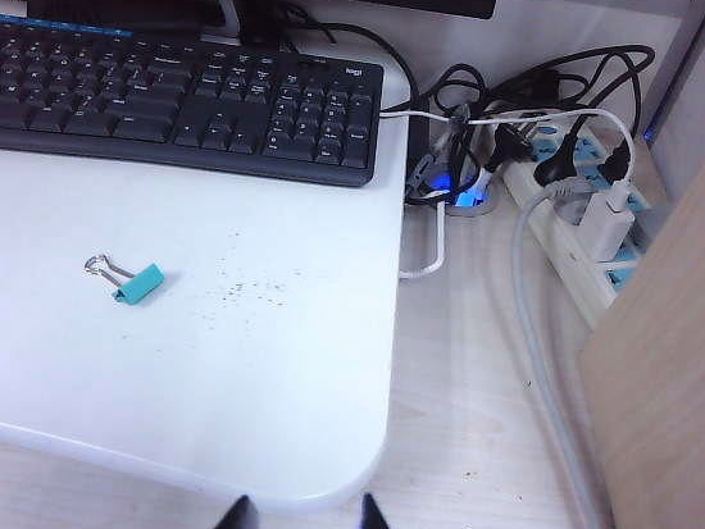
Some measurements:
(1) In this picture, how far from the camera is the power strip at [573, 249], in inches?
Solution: Around 17.6 inches
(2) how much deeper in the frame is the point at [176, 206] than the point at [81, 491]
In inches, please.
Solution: Around 3.2 inches
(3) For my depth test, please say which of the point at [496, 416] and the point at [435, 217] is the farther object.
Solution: The point at [435, 217]
